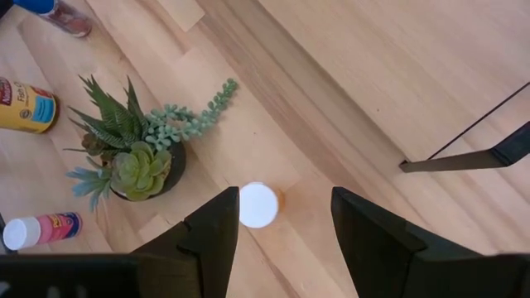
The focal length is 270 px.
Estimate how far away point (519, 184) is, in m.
0.273
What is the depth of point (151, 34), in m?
0.409
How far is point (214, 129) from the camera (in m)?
0.363
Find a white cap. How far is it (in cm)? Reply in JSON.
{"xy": [258, 205], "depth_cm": 26.9}
